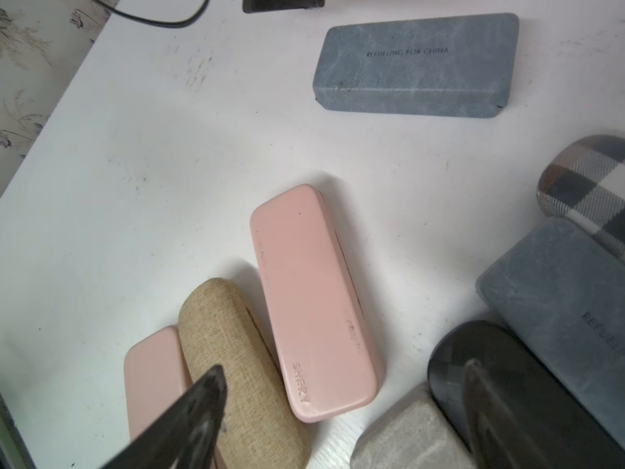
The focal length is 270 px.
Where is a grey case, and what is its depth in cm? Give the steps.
Location: (422, 66)
Edge pixels: (320, 56), (512, 66)
Size in the image = √((512 − 320)² + (66 − 56)²) = 192 px
Real size ≈ 15.5 cm
Depth = focal length × real size ÷ size in the image = 270 × 15.5 ÷ 192 = 21.8 cm
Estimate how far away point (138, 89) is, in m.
0.387
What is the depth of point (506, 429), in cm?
7.0
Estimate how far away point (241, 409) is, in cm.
19.5
